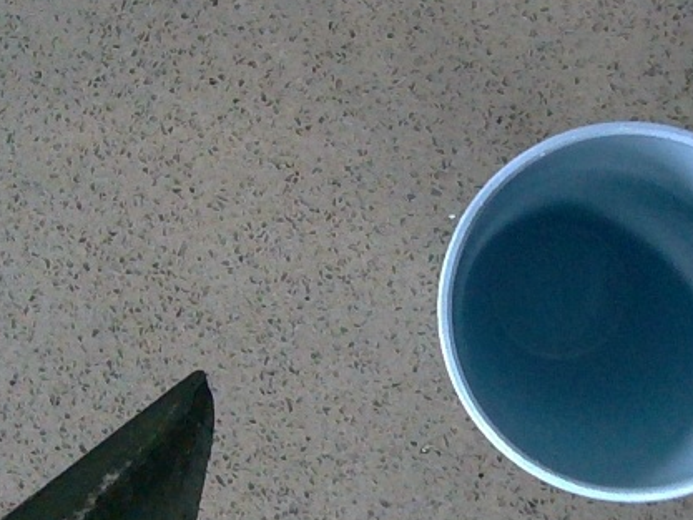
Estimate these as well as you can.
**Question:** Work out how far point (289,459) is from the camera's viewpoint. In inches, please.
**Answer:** 9.7 inches.

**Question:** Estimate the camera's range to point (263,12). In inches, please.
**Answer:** 10.3 inches.

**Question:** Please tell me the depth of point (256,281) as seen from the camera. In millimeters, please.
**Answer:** 253 millimeters.

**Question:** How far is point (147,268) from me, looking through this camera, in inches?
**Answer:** 10.2 inches.

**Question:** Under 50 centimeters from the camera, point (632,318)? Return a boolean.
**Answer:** True

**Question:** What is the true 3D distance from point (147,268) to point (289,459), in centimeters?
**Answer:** 9.0 centimeters.

